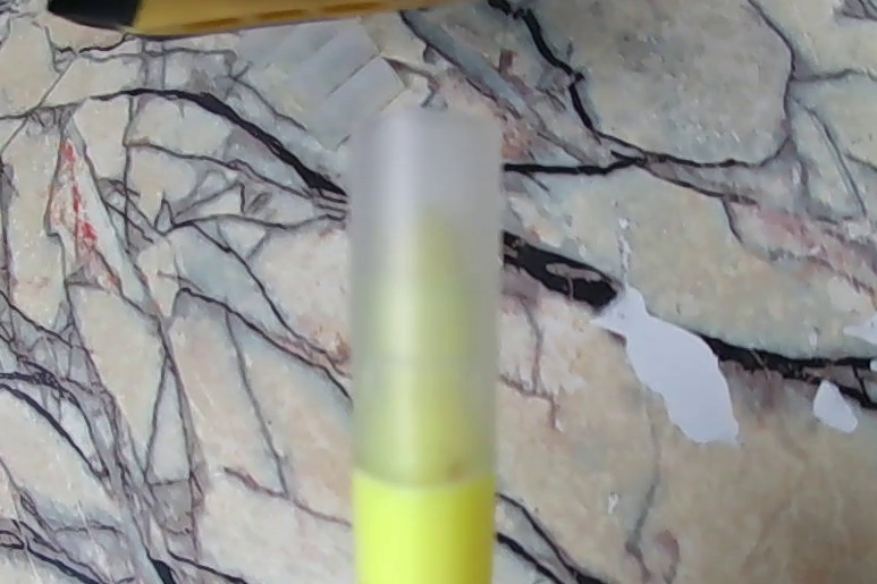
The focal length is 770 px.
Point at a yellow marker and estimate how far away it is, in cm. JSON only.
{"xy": [426, 177], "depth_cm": 6.7}
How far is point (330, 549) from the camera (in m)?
0.213
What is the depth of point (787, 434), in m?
0.187
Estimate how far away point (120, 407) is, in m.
0.250
